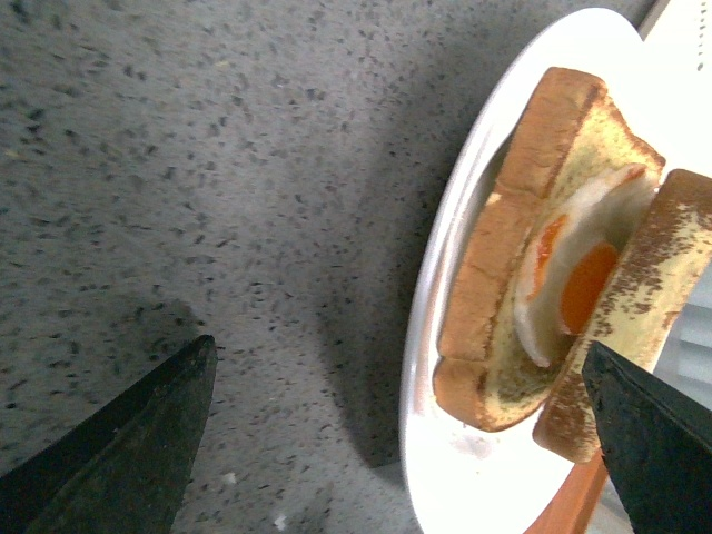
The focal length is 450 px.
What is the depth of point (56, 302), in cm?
8.1
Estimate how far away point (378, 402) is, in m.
0.160
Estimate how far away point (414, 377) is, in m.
0.113
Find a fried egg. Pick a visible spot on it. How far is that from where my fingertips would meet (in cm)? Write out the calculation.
Where the fingertips would meet: pixel (400, 354), depth ≈ 10.2 cm
Fried egg: pixel (579, 284), depth ≈ 15.5 cm
Forward = object depth - fingertip depth = 15.5 - 10.2 = 5.3 cm
Right of the fingertips ≈ 6.8 cm
Down from the fingertips ≈ -1.5 cm
Straight-line distance = √(forward² + right² + down²) = √(5.3² + 6.8² + (-1.5)²) = 8.8 cm
